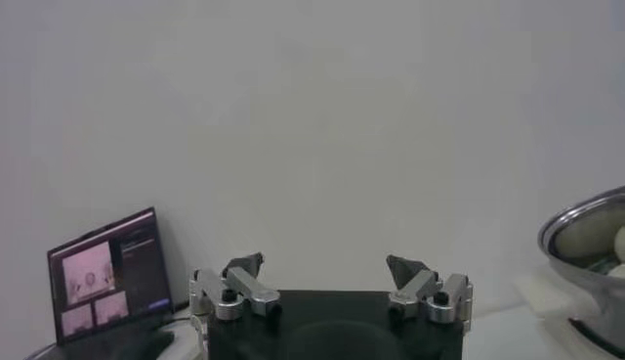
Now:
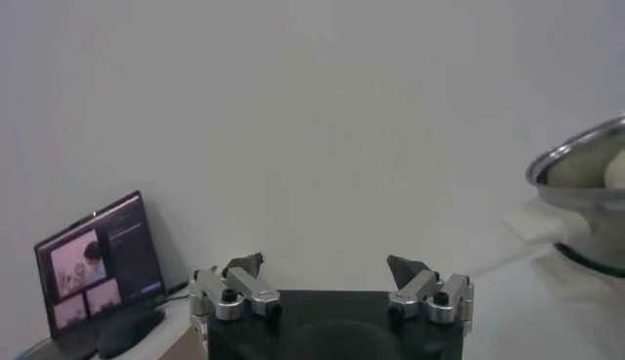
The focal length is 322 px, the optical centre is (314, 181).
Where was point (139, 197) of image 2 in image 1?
[153, 213]
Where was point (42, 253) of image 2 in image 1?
[54, 260]
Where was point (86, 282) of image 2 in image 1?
[95, 292]
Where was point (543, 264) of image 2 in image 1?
[550, 329]
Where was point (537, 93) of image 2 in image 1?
[550, 143]
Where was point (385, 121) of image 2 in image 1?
[399, 159]
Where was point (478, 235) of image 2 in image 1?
[483, 276]
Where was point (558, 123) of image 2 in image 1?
[568, 174]
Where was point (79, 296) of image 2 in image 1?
[87, 306]
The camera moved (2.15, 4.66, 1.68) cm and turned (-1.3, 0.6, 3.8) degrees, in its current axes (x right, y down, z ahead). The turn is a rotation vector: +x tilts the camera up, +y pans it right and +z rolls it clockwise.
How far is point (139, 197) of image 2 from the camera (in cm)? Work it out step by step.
Match in image 1: (153, 213)
Lens distortion: small
Without the rotation = (153, 213) rotated by (1.3, -0.6, -3.8) degrees = (151, 217)
Disparity in y = 217 - 197 = 20 px
Pixels from centre = 217 - 181 = 36 px
Depth = (focal length × move down - pixels from centre × move ahead) / disparity = (322 × 4.66 - 36 × 1.68) / 20 = (1500.52 - 60.48) / 20 = 1440.04 / 20 = 72.0 cm
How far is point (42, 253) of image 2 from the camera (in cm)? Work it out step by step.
Match in image 1: (54, 260)
Lens distortion: small
Without the rotation = (54, 260) rotated by (1.3, -0.6, -3.8) degrees = (56, 270)
Disparity in y = 270 - 253 = 17 px
Pixels from centre = 270 - 181 = 89 px
Depth = (focal length × move down - pixels from centre × move ahead) / disparity = (322 × 4.66 - 89 × 1.68) / 17 = (1500.52 - 149.52) / 17 = 1351 / 17 = 79.5 cm
